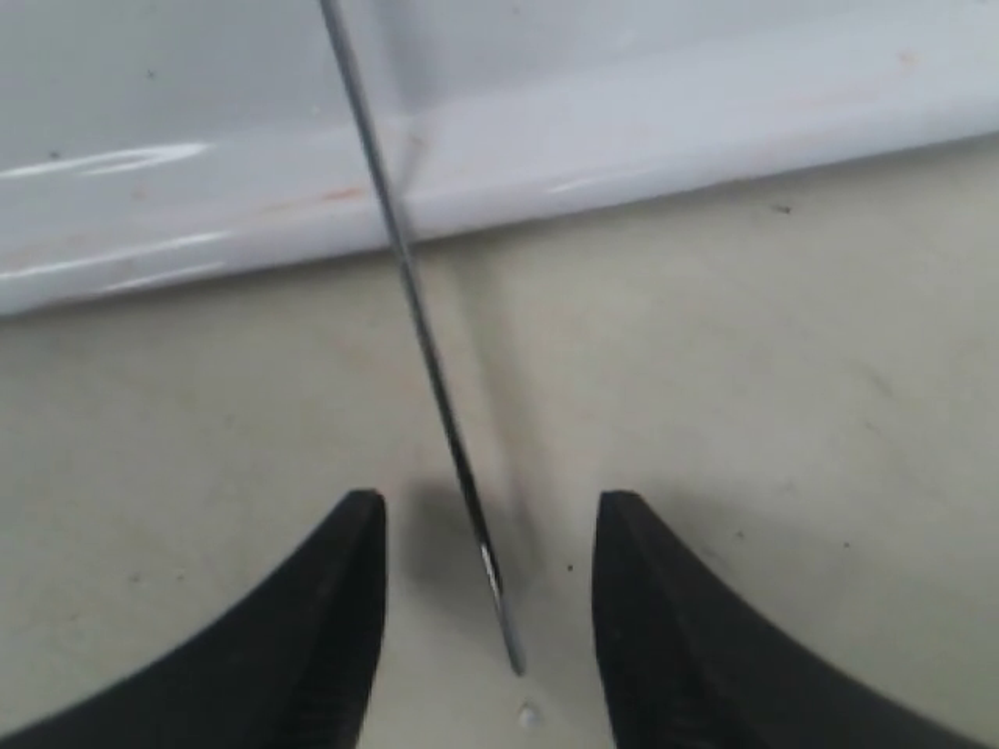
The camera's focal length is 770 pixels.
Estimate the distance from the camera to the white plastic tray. 0.113 m
